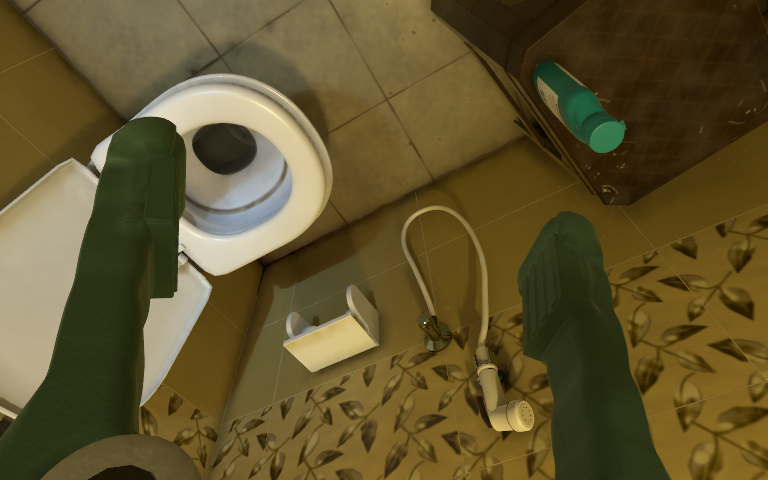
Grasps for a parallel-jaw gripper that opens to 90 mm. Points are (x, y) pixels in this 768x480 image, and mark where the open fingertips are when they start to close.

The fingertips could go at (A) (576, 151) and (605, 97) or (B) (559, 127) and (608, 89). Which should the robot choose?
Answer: A

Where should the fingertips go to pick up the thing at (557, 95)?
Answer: [[569, 137], [618, 107]]

